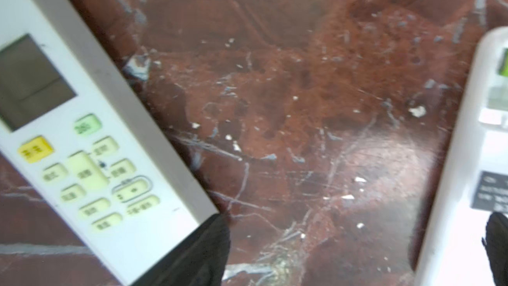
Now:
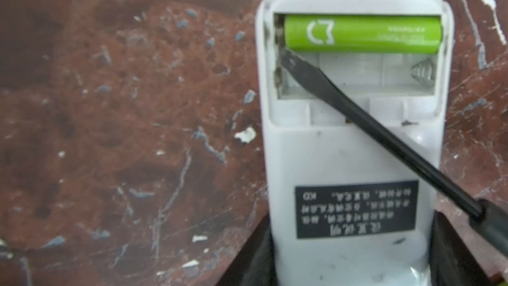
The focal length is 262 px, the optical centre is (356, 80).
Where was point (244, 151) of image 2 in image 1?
[412, 123]
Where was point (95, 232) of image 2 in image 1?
[296, 156]
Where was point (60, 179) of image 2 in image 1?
[288, 115]
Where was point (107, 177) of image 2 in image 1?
[317, 120]
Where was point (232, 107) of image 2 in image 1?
[415, 89]
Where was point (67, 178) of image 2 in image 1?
[292, 115]
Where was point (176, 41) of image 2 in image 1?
[393, 35]
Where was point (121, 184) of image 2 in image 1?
[324, 127]
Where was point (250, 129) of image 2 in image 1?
[421, 107]
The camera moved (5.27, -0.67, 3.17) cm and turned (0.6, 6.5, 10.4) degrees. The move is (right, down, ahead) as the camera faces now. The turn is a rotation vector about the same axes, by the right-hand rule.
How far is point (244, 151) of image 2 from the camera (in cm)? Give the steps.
Match in image 1: (412, 123)
Lens distortion: small
Corrected for the turn = (412, 123) rotated by (-0.6, -6.5, -10.4) degrees = (389, 117)
Parallax in x = 389 - 244 = 145 px
Pixels from centre = 389 - 356 = 33 px
Depth = (focal length * move right - pixels from centre * move ahead) / parallax = (262 * 5.27 - 33 * 3.17) / 145 = (1380.74 - 104.61) / 145 = 1276.13 / 145 = 8.8 cm
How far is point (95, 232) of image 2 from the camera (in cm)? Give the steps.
Match in image 1: (296, 156)
Lens distortion: small, but non-square pixels can throw off triangulation
Depth by eye ~ 8.8 cm
